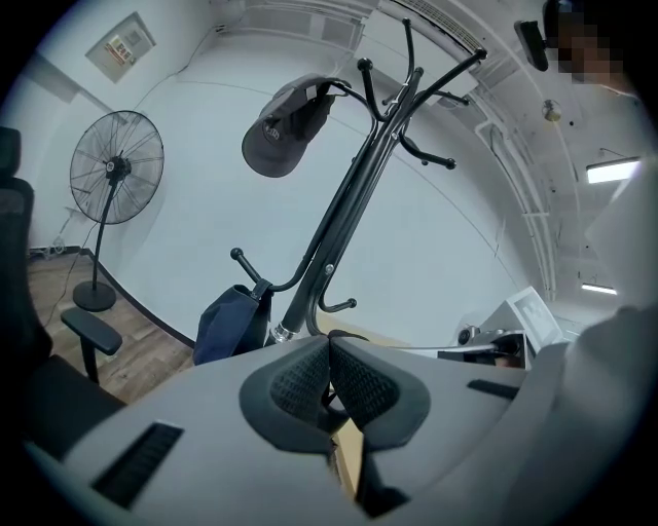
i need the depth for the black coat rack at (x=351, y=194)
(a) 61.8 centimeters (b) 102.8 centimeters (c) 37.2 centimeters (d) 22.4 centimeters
d
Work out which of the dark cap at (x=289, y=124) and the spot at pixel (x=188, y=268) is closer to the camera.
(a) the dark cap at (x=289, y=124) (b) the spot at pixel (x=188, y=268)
a
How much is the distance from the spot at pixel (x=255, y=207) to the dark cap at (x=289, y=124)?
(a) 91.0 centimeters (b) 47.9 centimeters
a
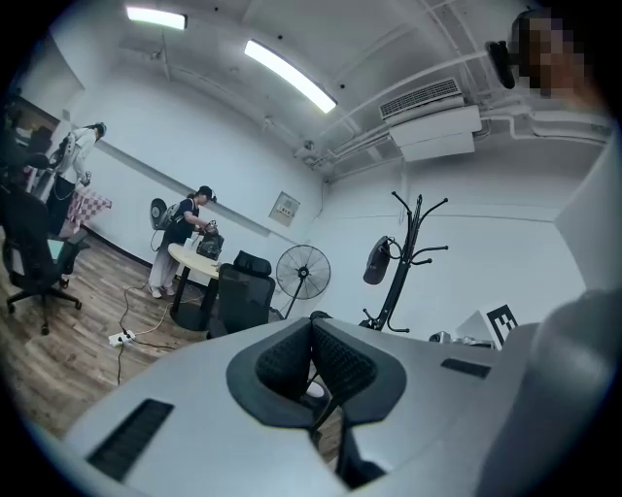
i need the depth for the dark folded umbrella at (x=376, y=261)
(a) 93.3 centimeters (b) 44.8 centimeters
a
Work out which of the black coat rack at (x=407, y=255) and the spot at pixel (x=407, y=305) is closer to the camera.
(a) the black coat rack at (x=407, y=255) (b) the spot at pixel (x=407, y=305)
a
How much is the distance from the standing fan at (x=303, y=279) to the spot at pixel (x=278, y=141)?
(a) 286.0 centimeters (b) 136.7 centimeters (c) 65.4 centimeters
a
